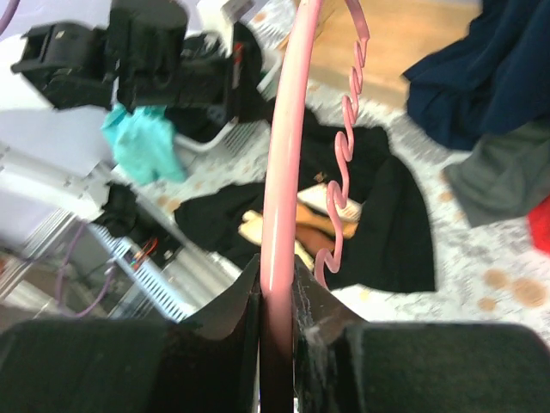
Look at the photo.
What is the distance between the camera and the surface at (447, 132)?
544 millimeters.
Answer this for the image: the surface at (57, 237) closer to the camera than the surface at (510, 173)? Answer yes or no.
No.
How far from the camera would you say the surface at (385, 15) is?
758 millimeters.
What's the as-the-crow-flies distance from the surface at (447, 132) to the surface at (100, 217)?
600 millimeters.
